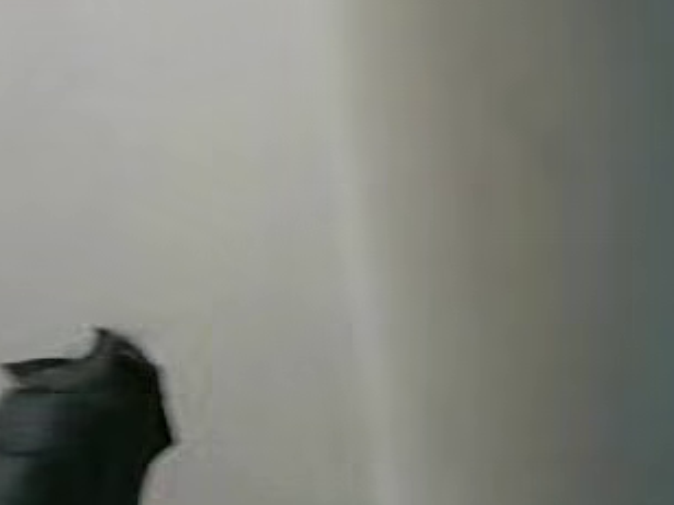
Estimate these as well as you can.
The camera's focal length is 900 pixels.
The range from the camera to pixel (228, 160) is 43.2 cm.
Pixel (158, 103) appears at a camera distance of 42.9 cm.
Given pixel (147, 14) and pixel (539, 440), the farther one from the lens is pixel (147, 14).
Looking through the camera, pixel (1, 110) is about 44.1 cm away.
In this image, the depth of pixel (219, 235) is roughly 44.2 cm.
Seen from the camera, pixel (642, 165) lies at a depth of 4.1 cm.
